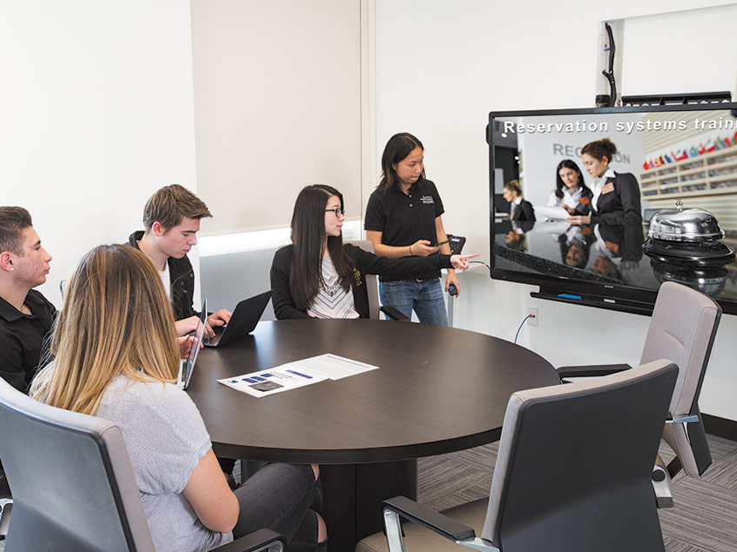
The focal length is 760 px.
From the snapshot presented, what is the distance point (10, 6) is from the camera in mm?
3213

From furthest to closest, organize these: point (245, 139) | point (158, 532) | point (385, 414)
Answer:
point (245, 139), point (385, 414), point (158, 532)

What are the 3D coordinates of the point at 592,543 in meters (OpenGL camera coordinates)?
(0.49, -0.58, -1.67)

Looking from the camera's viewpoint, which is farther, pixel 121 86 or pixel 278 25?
pixel 278 25

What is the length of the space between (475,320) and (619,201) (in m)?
1.52

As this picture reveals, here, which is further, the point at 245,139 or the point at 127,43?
the point at 245,139

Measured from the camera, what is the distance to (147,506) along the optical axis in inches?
61.1

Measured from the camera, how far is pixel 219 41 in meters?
4.29

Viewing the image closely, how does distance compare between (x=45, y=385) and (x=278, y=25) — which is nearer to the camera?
(x=45, y=385)

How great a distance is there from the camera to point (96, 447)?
129 cm

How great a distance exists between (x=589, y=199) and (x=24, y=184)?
2678 mm

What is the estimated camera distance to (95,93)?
3536 millimetres

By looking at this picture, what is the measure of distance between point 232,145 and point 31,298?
85.2 inches

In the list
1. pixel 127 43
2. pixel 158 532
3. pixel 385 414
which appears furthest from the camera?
pixel 127 43

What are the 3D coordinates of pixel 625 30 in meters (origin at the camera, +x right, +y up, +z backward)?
(1.38, 1.32, -4.12)

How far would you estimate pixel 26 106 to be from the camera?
3303mm

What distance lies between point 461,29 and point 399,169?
1284 mm

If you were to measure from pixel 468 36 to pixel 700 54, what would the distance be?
4.71 feet

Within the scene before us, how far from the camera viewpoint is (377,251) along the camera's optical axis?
161 inches

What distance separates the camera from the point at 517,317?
4.83 metres

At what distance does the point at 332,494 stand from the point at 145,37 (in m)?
2.44

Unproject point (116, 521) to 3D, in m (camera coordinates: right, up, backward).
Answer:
(-0.45, -0.44, -1.36)

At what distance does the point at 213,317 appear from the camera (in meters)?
2.99
